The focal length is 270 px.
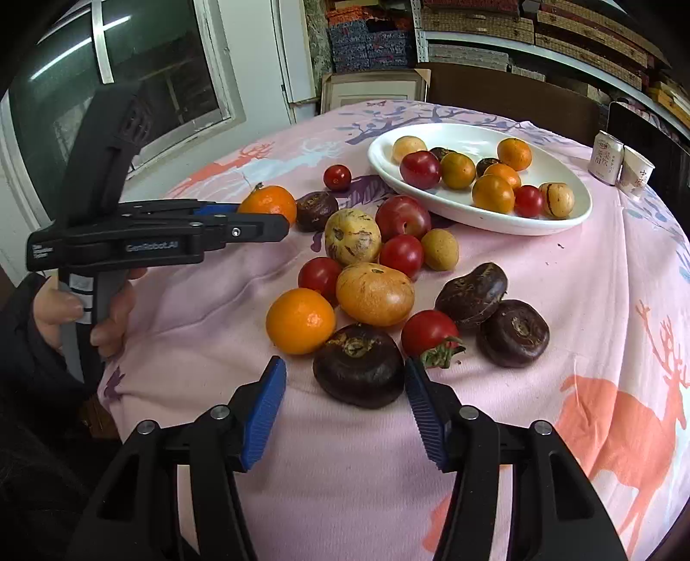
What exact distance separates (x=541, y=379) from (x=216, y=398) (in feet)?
0.590

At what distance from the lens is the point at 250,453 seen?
64 millimetres

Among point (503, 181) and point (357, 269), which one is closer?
point (357, 269)

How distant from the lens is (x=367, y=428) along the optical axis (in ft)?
0.371

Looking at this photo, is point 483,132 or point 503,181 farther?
point 483,132

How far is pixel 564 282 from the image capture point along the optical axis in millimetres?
155

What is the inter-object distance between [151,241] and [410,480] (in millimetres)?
159

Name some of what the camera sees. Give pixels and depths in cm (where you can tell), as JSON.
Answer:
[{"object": "pink deer-print cloth", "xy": [539, 281], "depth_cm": 16.0}, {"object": "dark water chestnut", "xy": [359, 365]}]

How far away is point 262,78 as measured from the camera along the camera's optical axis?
1.017 metres

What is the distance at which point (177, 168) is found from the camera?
953 mm

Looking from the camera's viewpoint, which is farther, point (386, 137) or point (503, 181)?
point (386, 137)

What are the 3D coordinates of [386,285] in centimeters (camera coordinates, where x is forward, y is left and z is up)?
(13.2, -2.0, 0.5)

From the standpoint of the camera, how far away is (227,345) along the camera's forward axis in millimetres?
156

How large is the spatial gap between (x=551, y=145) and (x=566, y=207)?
36.4 cm

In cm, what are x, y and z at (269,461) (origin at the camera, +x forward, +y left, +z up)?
(10.5, 3.7, -7.9)

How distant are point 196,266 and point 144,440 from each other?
19.7 cm

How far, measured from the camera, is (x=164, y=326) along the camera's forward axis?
166 millimetres

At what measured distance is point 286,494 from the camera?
0.093 meters
